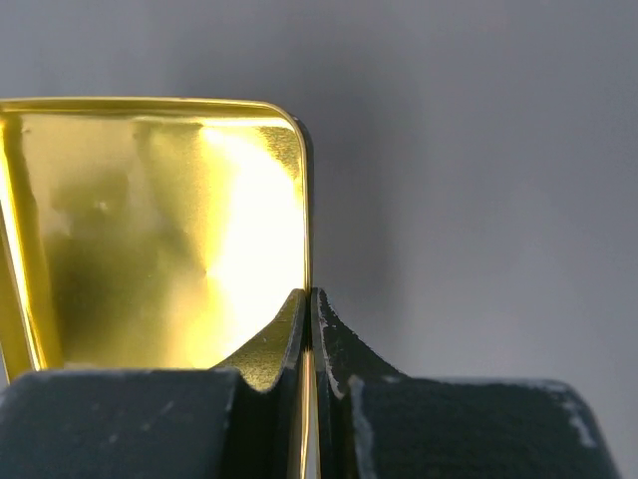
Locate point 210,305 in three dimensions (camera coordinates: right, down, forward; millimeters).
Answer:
(-50, 29, 180)

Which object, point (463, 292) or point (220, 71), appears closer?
point (463, 292)

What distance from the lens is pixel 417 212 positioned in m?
0.25

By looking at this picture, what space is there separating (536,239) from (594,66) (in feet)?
0.32

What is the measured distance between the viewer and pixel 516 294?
0.23m

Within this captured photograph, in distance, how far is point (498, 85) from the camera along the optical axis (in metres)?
0.22

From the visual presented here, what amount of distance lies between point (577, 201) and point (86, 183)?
0.26 m

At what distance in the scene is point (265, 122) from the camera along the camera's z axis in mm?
158

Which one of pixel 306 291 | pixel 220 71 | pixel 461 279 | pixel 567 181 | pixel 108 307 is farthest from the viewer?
pixel 220 71

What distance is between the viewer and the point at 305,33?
26.2cm

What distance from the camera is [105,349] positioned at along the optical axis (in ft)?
0.65

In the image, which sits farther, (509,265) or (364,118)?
(364,118)

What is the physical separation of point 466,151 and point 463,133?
11 millimetres

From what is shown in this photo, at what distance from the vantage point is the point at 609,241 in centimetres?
21.4

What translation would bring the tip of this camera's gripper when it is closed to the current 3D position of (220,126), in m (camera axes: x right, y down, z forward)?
(-0.037, -0.069, 0.014)

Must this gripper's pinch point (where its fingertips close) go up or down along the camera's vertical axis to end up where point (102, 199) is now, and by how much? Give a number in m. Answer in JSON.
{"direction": "up", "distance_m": 0.041}

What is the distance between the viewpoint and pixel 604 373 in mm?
222

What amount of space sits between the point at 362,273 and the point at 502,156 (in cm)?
11.3

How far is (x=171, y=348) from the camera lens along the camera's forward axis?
0.19 metres

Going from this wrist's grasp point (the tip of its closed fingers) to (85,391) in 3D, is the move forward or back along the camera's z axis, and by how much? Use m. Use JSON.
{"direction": "back", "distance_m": 0.116}

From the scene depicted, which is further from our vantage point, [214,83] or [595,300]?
[214,83]

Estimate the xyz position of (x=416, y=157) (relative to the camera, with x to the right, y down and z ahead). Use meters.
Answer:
(0.061, -0.054, 0.246)

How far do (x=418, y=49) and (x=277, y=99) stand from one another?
99 millimetres

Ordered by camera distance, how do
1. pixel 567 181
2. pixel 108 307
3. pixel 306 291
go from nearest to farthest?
1. pixel 306 291
2. pixel 108 307
3. pixel 567 181

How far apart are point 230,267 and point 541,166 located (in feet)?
0.60

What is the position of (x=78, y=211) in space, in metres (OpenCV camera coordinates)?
(-0.117, -0.015, 0.188)

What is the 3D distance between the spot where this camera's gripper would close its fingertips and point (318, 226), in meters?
0.13
